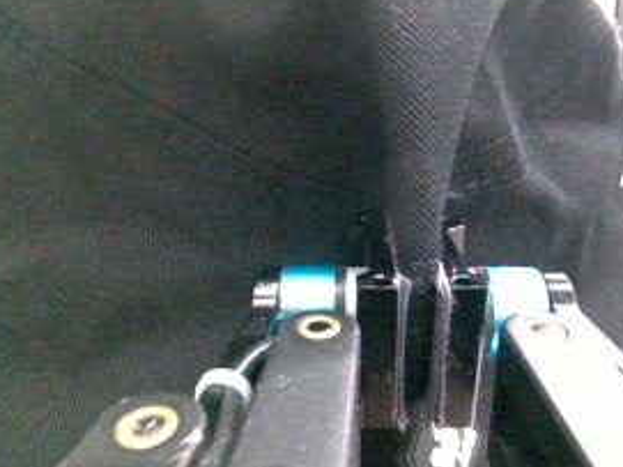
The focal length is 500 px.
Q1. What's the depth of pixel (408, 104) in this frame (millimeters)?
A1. 87 mm

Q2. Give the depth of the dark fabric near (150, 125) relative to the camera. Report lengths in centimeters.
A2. 14.6 cm

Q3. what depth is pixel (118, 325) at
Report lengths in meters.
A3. 0.141 m

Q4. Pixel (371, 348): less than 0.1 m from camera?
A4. yes

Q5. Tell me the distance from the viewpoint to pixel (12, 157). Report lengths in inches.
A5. 5.9 in

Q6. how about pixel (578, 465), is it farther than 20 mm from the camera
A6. yes

